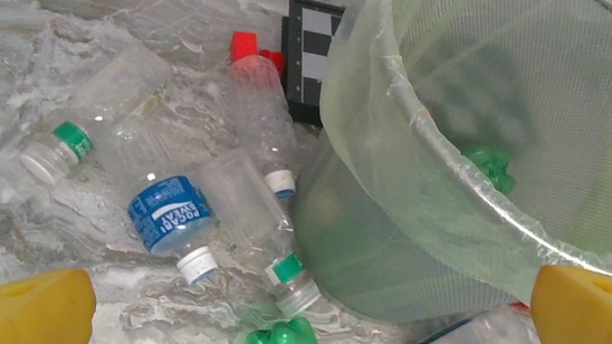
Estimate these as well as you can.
Seen through the back of a slide of this image, which side holds the blue-labelled bottle near (x=171, y=216), right or left?
Right
Suppose a hand presses on the camera-view left side of the blue-labelled bottle near (x=171, y=216) and shoves it sideways; will the blue-labelled bottle near (x=171, y=216) go toward the gripper or away from the gripper?
Toward the gripper
